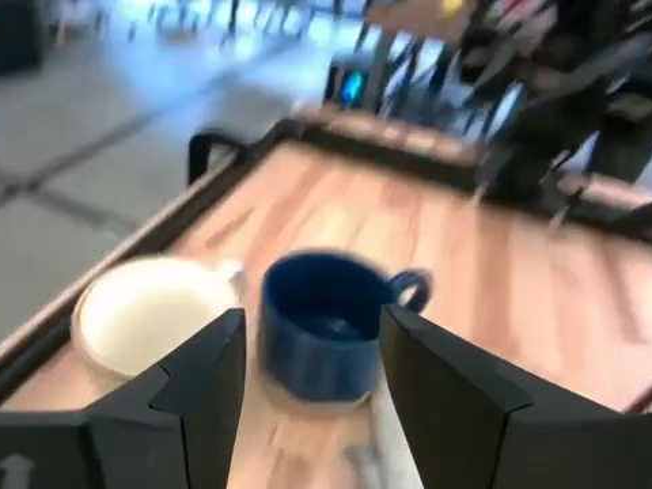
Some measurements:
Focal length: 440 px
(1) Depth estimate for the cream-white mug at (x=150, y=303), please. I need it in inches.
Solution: 10
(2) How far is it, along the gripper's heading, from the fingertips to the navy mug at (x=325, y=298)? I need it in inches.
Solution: 9
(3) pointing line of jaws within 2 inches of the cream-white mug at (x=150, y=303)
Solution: No.
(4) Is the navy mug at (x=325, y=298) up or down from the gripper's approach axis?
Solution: down
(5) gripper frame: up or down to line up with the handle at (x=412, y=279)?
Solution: down
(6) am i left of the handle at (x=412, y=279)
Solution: Yes.
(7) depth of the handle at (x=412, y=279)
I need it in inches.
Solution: 14
